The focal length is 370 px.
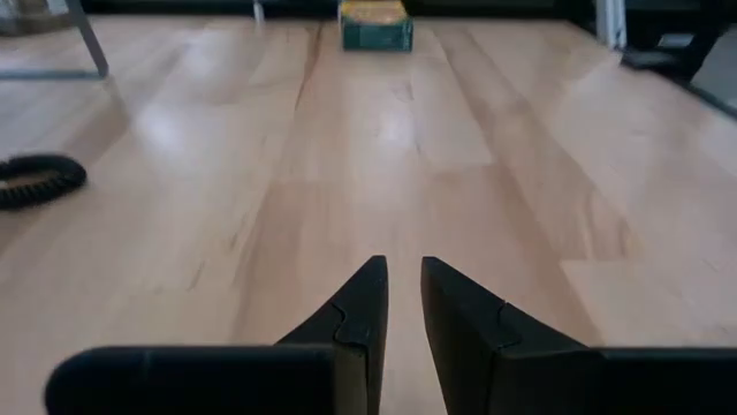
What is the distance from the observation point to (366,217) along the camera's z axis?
7.46 inches

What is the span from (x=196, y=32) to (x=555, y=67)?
399mm

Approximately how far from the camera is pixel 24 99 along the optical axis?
287 mm

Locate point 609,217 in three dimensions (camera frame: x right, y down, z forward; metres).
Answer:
(0.124, 0.003, 0.193)

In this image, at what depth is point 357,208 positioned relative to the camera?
0.640ft

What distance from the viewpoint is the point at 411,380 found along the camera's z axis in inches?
4.93

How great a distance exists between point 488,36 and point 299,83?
257 mm

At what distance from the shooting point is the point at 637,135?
261mm

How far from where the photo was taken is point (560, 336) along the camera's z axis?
6.1 cm

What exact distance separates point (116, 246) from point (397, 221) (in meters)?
0.13

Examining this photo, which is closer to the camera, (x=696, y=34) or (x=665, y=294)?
(x=665, y=294)

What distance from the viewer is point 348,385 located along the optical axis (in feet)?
0.14

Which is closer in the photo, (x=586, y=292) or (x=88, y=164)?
(x=586, y=292)

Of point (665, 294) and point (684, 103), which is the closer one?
point (665, 294)

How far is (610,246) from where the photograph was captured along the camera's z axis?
0.18 m

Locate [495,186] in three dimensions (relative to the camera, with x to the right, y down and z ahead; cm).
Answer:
(7.1, -1.4, 21.2)

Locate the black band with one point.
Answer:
(42, 182)

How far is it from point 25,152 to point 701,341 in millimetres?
361
